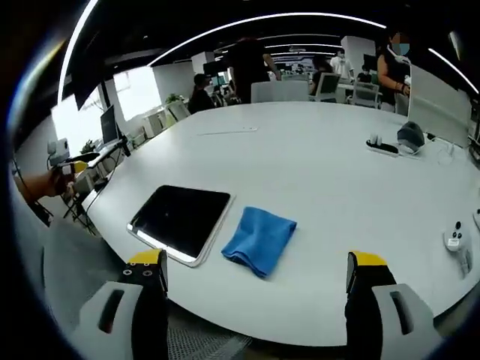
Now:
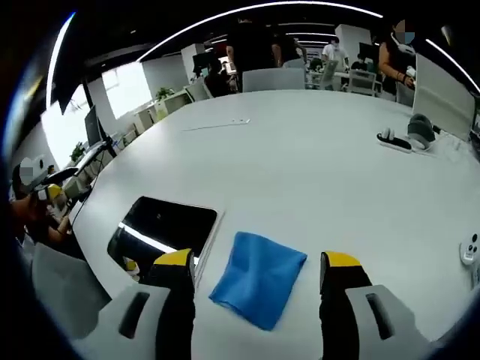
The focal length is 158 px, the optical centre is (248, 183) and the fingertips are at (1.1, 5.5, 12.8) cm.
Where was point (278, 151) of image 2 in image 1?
[279, 152]
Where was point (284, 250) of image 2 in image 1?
[280, 219]
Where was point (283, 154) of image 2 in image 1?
[282, 155]
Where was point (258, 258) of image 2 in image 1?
[260, 224]
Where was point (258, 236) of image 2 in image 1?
[261, 210]
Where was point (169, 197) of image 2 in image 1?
[188, 185]
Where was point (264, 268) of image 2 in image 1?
[264, 231]
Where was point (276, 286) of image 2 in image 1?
[272, 243]
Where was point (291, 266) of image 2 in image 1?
[283, 230]
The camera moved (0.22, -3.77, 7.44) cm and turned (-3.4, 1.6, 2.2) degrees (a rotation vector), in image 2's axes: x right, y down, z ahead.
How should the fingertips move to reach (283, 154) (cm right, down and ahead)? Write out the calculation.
In image 1: (282, 155)
Lens distortion: too large to triangulate
Depth ≈ 33.6 cm
Right of the camera ≈ 7.6 cm
Down from the camera ≈ -6.3 cm
Offset = (right, down, depth) - fingertips = (7.6, -6.3, 33.6) - (1.1, 5.5, 12.8) = (6.5, -11.8, 20.8) cm
Would closing now pinch that exact spot? no
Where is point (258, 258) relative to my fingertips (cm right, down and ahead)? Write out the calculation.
In image 1: (260, 224)
Lens distortion: too large to triangulate
Depth ≈ 16.2 cm
Right of the camera ≈ 1.1 cm
Down from the camera ≈ 8.4 cm
Offset = (right, down, depth) - fingertips = (1.1, 8.4, 16.2) - (1.1, 5.5, 12.8) = (0.0, 2.9, 3.4) cm
Would closing now pinch that exact spot? no
